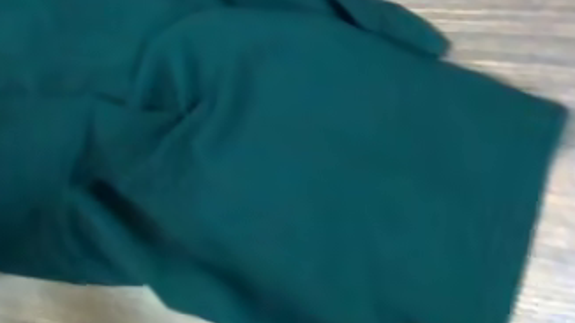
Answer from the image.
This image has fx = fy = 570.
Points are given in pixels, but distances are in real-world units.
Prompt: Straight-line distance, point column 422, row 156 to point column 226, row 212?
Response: 12.2 cm

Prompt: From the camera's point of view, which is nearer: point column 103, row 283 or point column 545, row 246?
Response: point column 545, row 246

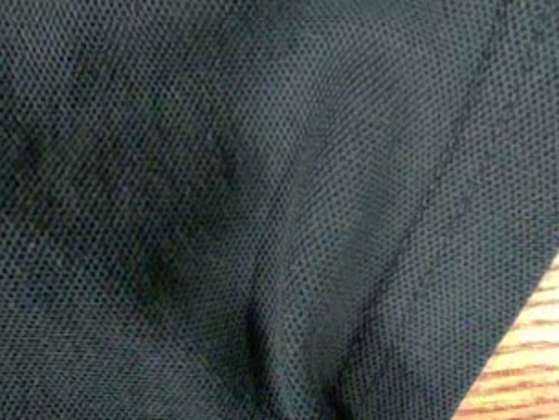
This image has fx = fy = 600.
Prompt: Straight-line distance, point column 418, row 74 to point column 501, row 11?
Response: 1.3 cm

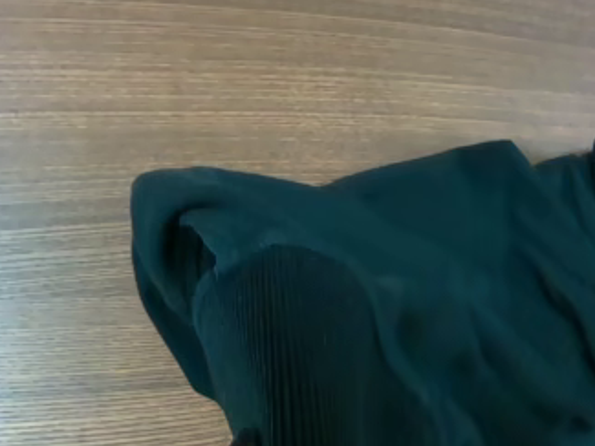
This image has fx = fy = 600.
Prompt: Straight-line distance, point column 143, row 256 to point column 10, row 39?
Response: 15.3 cm

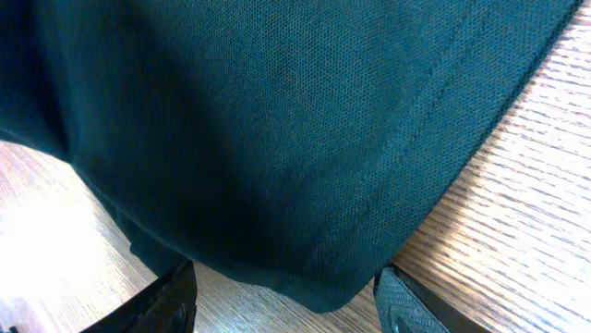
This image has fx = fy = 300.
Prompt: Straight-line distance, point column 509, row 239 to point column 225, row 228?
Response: 10.4 cm

